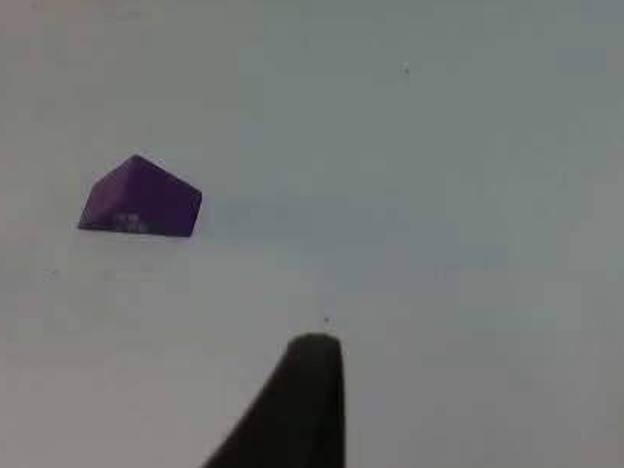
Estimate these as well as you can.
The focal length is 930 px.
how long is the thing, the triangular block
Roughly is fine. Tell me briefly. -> The true length of the triangular block, not its pixel size, is 6 centimetres.
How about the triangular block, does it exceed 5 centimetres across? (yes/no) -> No.
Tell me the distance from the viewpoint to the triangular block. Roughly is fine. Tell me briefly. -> Relative to the camera, the triangular block sits at a depth of 46 centimetres.
